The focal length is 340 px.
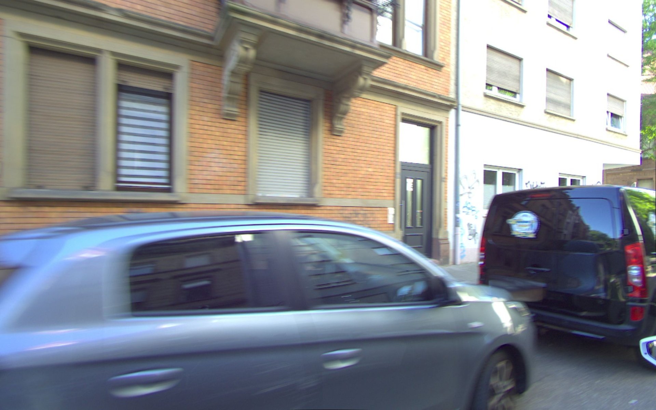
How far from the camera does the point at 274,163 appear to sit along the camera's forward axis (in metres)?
6.35

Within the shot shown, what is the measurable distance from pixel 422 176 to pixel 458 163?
3.77 feet

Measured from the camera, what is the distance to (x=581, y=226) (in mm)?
3283

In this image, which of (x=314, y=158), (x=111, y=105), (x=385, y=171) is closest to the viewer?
(x=111, y=105)

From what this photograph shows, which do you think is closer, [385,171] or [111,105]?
[111,105]

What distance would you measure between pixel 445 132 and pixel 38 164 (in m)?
7.89

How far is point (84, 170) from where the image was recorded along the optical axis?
190 inches

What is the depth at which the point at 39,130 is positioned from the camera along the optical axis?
4644 mm

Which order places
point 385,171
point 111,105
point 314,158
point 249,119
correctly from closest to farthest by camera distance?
1. point 111,105
2. point 249,119
3. point 314,158
4. point 385,171

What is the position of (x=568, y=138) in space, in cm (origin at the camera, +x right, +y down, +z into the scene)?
(818, -228, 1158)

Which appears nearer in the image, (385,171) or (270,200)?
(270,200)

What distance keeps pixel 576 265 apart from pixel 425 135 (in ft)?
18.2

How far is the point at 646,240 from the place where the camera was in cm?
331

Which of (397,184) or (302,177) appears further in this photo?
(397,184)

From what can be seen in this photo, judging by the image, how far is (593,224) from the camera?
3.26m

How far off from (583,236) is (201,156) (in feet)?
17.2

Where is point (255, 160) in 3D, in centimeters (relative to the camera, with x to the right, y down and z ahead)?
(-136, -82, 614)

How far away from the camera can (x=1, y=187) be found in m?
4.26

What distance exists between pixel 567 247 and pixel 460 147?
230 inches

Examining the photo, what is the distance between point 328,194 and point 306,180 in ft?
1.66

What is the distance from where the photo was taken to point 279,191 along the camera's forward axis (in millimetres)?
6392

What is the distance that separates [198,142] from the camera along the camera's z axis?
5464 millimetres

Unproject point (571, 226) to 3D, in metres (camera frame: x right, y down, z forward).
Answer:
(2.42, 0.18, 3.39)
